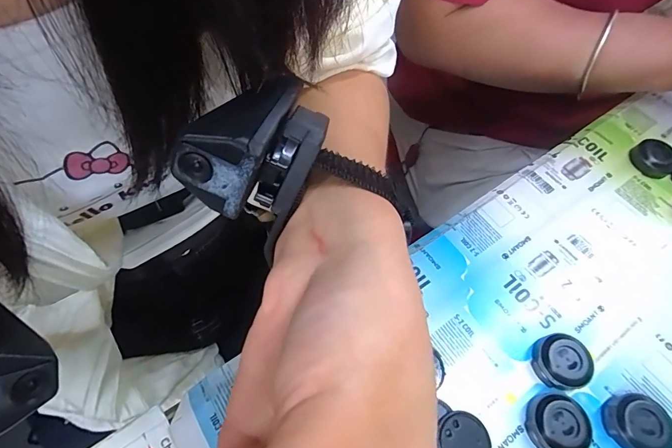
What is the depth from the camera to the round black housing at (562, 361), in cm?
22.9
